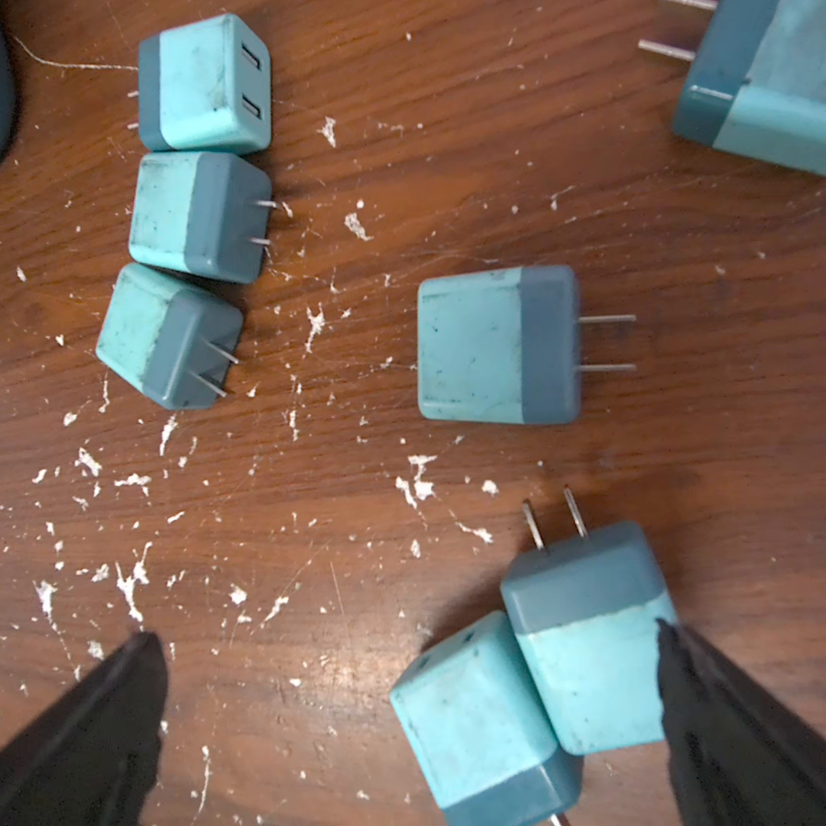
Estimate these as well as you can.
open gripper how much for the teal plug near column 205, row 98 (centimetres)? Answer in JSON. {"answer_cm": 5.1}
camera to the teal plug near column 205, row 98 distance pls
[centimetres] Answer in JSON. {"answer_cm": 19.0}
